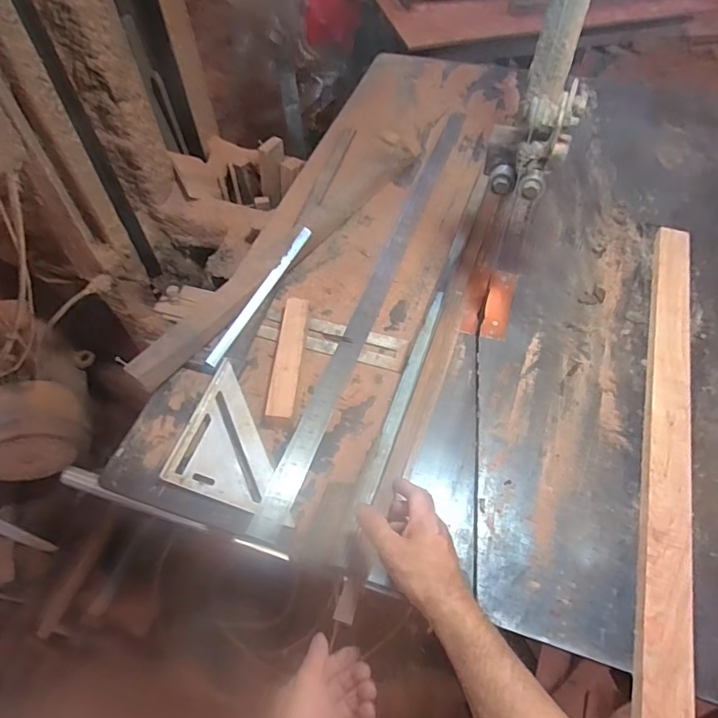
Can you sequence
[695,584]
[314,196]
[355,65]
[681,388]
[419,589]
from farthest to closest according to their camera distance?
[355,65] > [314,196] > [681,388] > [695,584] > [419,589]

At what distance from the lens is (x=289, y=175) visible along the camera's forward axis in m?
1.09

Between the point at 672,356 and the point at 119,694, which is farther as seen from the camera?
the point at 119,694

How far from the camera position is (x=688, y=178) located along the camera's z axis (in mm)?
972

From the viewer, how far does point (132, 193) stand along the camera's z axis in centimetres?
103.7

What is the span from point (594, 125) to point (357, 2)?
989mm

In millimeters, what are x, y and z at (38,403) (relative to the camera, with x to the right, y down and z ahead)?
(-700, 97, 1080)

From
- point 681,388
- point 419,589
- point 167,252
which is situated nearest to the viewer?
point 419,589

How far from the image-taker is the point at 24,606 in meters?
1.30

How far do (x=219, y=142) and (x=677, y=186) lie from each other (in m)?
0.98

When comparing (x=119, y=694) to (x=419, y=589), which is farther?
(x=119, y=694)

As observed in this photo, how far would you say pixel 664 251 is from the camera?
0.82 meters

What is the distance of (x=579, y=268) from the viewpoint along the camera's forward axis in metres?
0.85

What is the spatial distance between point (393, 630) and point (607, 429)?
845 millimetres

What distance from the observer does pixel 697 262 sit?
2.748 feet

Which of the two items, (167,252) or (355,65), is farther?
(355,65)

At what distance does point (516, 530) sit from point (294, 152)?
2.933ft

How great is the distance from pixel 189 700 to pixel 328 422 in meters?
0.98

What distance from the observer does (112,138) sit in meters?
0.95

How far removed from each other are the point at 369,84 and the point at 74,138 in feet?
2.37

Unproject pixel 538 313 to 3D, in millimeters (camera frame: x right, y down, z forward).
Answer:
(289, -73, 795)

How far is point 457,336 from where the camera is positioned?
0.77 m

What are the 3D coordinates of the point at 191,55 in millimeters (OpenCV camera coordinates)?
(-355, -640, 1044)
